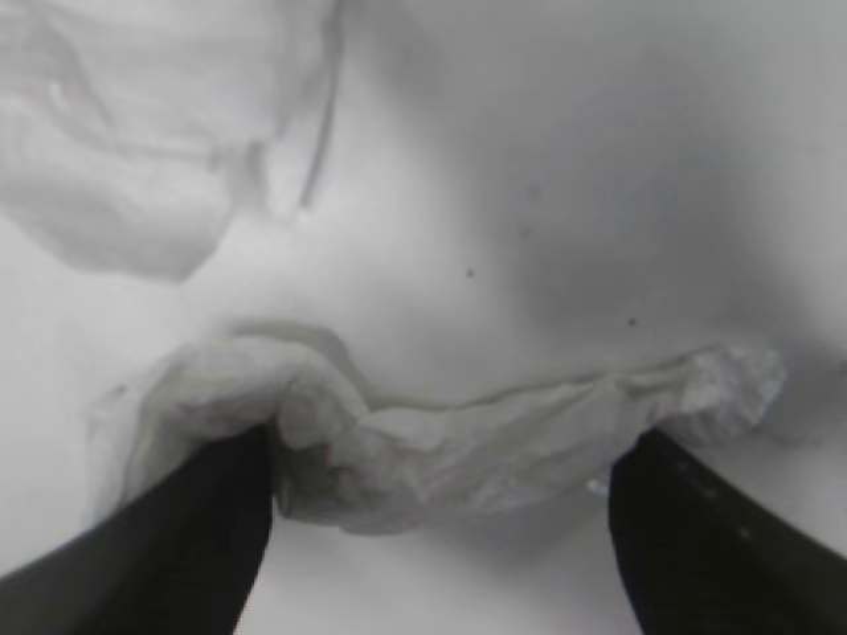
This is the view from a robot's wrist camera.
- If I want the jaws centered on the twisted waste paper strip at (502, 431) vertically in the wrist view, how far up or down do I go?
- Up: 0.012 metres
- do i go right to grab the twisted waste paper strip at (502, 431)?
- Yes
